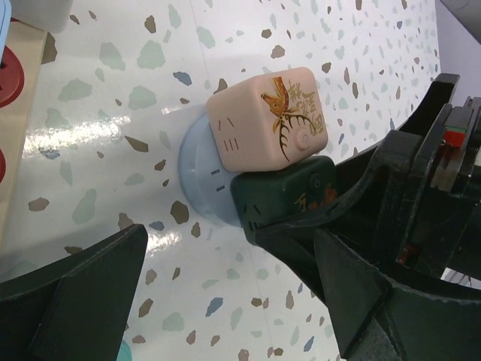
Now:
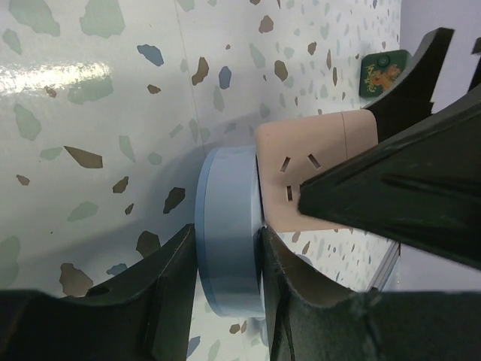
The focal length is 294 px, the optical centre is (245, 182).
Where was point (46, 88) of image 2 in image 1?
[115, 100]
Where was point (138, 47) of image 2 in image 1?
[173, 73]
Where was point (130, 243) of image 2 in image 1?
[166, 207]
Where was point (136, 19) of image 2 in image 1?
[172, 56]
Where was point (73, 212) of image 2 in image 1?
[128, 179]
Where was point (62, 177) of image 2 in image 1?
[122, 155]
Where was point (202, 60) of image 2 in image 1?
[222, 80]
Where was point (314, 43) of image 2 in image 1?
[329, 64]
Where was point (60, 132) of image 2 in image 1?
[122, 127]
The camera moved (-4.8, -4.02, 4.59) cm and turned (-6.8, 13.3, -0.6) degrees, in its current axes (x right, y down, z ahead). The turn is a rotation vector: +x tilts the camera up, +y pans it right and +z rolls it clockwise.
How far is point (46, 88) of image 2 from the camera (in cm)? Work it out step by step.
Same point in image 1: (115, 100)
Lens distortion: small
Without the rotation = (115, 100) rotated by (6.8, -13.3, 0.6) degrees = (14, 43)
Shift in y = 43 - 88 = -45 px
Pixels from centre = 43 - 182 = -139 px
Depth = (focal length * move down - pixels from centre * move ahead) / shift = (294 * (-4.02) - (-139) * 4.59) / (-45) = (-1181.88 - (-638.01)) / (-45) = -543.87 / (-45) = 12.1 cm
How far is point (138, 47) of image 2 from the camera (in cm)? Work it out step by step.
Same point in image 1: (173, 73)
Lens distortion: small
Without the rotation = (173, 73) rotated by (6.8, -13.3, 0.6) degrees = (90, 17)
Shift in x = 90 - 138 = -48 px
Pixels from centre = 90 - 245 = -155 px
Depth = (focal length * move right - pixels from centre * move ahead) / shift = (294 * (-4.8) - (-155) * 4.59) / (-48) = (-1411.2 - (-711.45)) / (-48) = -699.75 / (-48) = 14.6 cm
